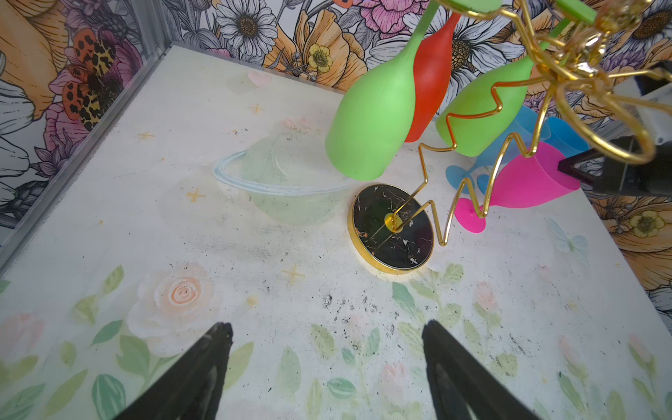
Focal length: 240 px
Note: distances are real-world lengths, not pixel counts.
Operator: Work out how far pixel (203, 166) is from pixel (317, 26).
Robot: approx. 37.2 cm
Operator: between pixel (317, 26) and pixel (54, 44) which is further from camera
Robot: pixel (317, 26)
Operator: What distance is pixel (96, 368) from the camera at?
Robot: approx. 24.1 cm
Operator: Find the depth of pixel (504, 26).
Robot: approx. 49.5 cm
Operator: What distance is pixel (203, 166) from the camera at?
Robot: approx. 38.7 cm
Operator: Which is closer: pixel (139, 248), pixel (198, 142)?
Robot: pixel (139, 248)
